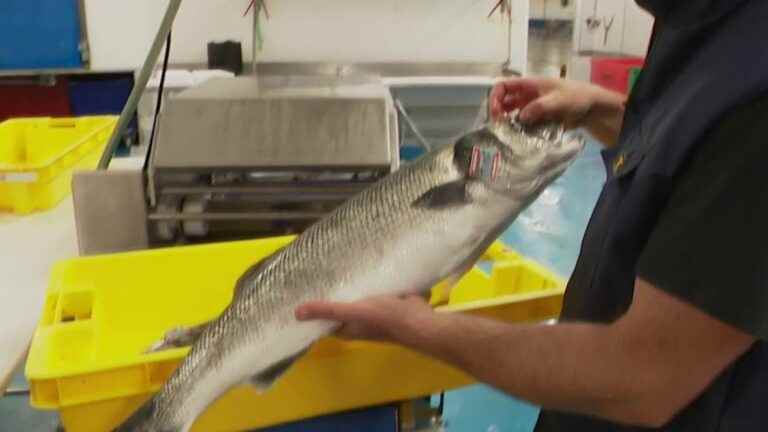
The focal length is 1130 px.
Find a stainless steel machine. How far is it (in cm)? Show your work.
Location: (244, 163)
Edge pixels: (76, 217), (394, 112)
Size in the image = √((394 - 76)² + (217 - 112)²) = 335 px
Real size ≈ 70.0 cm
Depth = focal length · real size / size in the image = 1130 · 70.0 / 335 = 236.1 cm
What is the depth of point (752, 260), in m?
1.56
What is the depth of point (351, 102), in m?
2.42
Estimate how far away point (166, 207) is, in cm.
234.8
